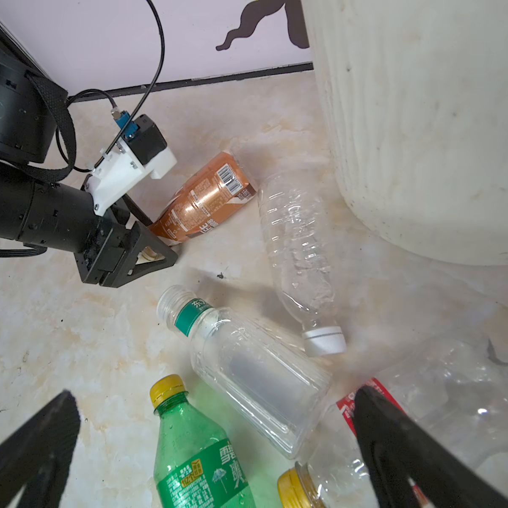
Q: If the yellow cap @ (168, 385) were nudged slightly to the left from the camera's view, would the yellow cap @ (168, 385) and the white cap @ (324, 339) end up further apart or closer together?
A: Further apart.
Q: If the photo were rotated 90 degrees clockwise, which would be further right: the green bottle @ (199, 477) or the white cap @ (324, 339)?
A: The white cap.
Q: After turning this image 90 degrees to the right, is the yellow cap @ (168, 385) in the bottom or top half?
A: Top.
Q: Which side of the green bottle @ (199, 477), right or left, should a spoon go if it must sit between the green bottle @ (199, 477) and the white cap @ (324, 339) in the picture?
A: Right.
